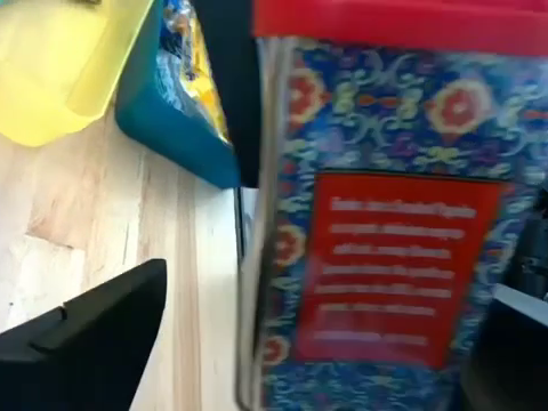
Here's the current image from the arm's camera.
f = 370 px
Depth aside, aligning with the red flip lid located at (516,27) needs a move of 2.4 cm to the right and 6.1 cm up.
